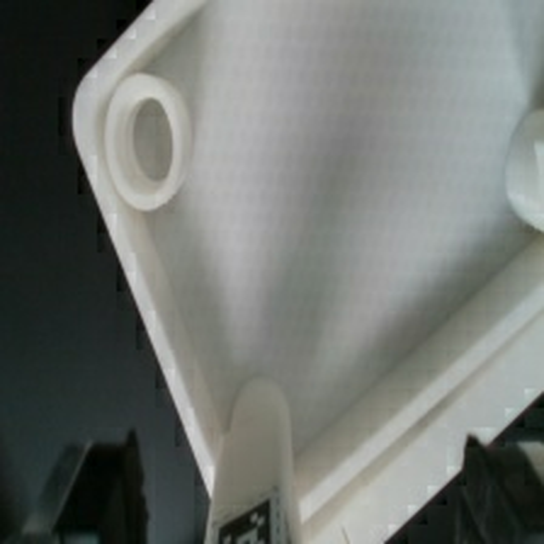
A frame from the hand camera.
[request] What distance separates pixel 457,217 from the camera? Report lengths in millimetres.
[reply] 198
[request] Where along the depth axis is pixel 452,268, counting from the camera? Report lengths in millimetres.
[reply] 201
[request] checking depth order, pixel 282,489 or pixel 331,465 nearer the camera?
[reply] pixel 282,489
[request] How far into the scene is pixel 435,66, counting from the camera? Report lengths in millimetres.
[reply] 189
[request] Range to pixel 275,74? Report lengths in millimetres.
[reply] 189
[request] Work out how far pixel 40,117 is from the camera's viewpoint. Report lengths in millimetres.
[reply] 193
